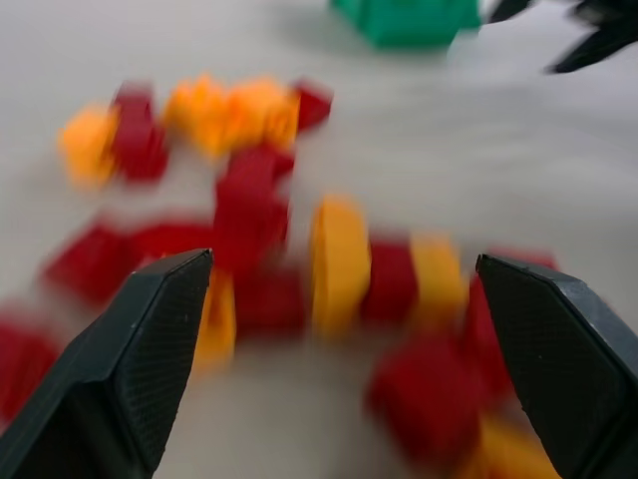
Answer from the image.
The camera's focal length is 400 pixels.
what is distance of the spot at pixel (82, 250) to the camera about 0.167 metres
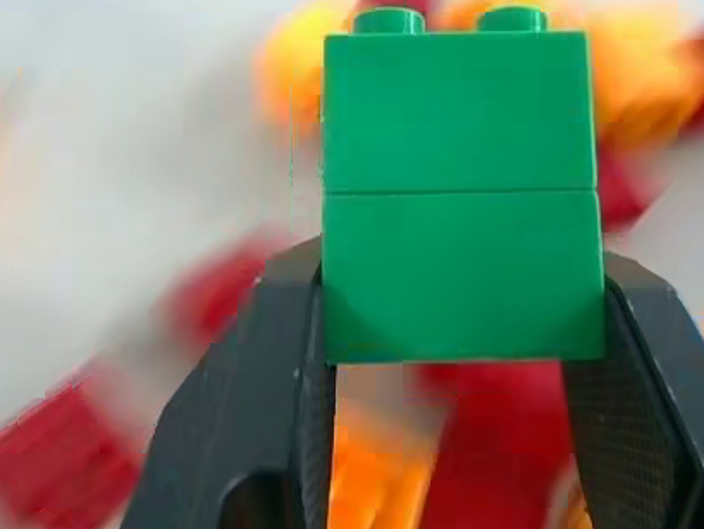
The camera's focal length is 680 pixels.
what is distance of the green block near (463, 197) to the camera about 0.080 metres
